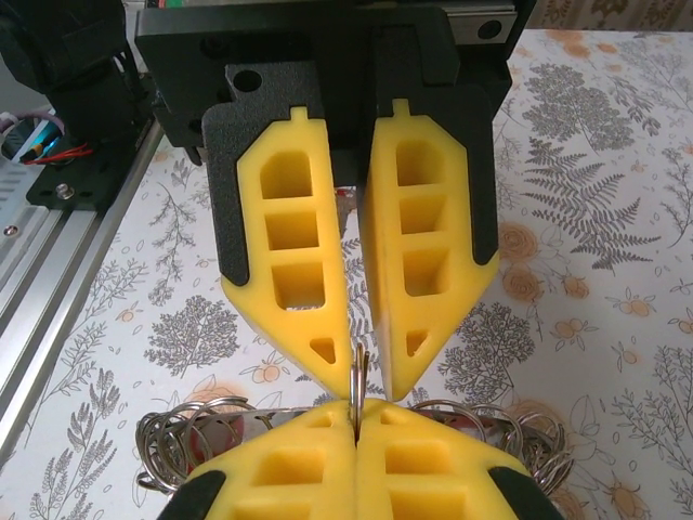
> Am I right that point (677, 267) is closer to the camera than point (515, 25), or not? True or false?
False.
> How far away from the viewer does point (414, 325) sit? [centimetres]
9.1 centimeters.
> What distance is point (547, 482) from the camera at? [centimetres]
22.5 centimeters.
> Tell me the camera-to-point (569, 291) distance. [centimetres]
30.8 centimeters.
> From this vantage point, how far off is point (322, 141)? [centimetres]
9.1 centimeters.
